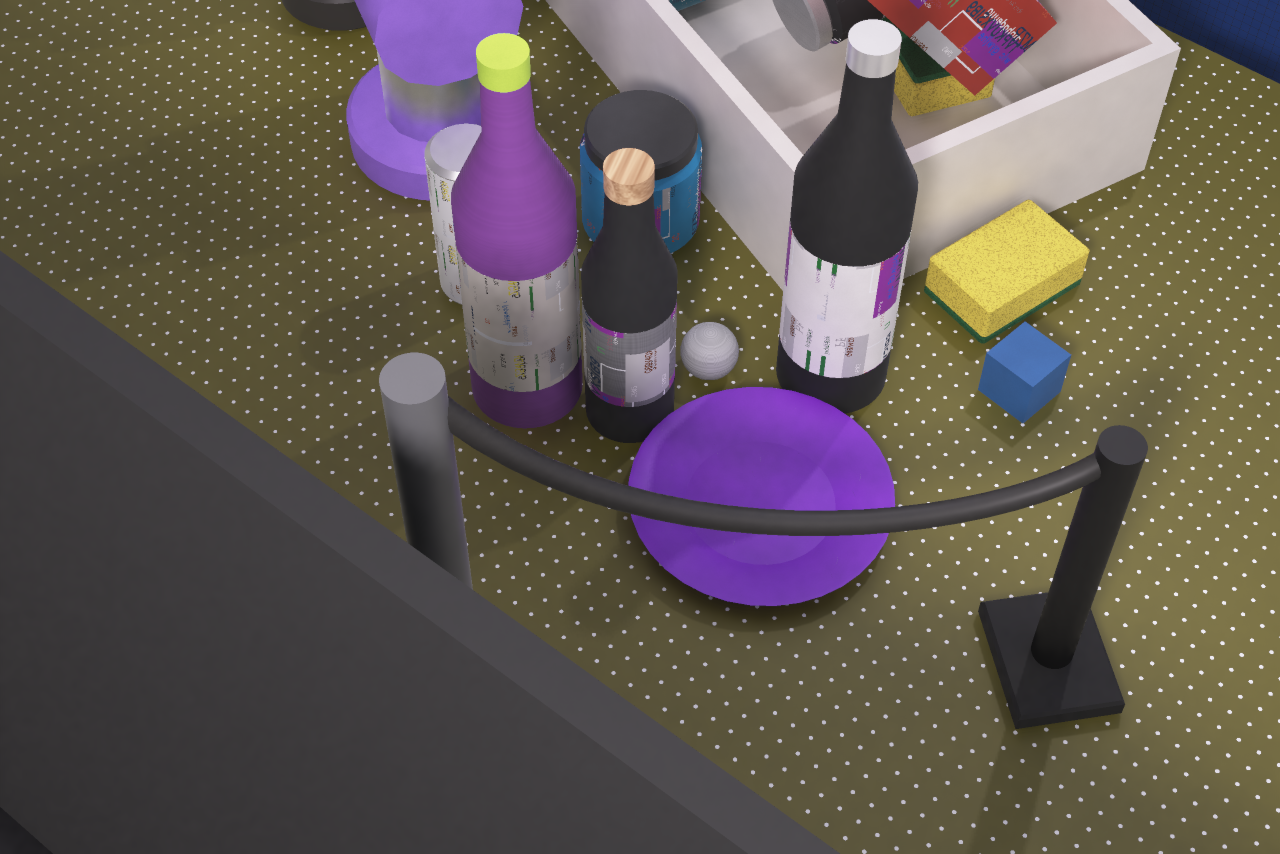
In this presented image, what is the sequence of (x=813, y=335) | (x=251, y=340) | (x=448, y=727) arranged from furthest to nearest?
(x=251, y=340), (x=813, y=335), (x=448, y=727)

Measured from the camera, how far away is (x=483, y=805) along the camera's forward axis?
81.8 cm

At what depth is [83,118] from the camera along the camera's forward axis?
1.462 m

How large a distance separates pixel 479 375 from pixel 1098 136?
18.84 inches

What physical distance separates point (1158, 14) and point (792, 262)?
2.245ft

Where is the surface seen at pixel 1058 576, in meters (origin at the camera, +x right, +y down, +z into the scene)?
(0.239, 0.086, 1.091)

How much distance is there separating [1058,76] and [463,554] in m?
0.724

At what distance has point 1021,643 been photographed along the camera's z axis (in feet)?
3.831

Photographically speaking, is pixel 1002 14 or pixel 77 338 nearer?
pixel 77 338

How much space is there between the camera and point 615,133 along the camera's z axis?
1.319 metres

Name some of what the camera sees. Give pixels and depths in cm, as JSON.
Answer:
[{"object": "jar", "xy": [668, 148], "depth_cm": 131.1}, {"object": "sponge", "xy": [1005, 271], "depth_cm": 132.1}]

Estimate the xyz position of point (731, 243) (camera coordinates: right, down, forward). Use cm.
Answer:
(6.6, -13.3, 138.6)

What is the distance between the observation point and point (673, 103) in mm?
1337

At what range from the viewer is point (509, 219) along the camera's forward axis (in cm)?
112.9

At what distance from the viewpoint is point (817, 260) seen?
1.178 metres

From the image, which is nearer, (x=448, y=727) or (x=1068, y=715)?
(x=448, y=727)

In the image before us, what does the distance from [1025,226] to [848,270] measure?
0.748ft

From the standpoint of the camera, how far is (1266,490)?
49.40 inches
